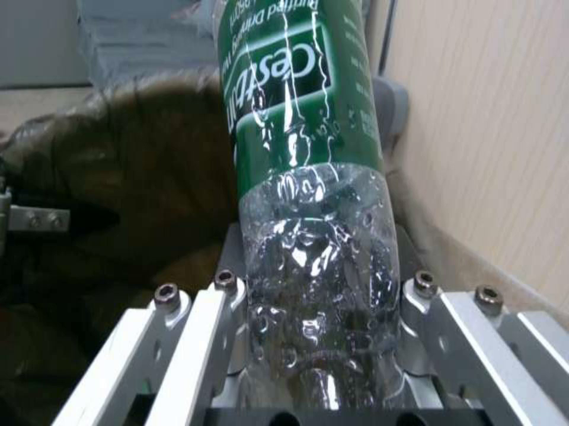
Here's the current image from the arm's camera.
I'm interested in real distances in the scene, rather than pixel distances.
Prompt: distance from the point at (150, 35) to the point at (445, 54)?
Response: 91.0 centimetres.

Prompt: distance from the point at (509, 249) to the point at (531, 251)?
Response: 4.6 centimetres.

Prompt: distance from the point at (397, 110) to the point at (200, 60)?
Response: 58.6 centimetres.

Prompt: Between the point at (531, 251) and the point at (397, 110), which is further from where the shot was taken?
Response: The point at (397, 110).

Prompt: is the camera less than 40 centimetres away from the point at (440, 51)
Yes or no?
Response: No.

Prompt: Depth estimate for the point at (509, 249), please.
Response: 74.2 centimetres.

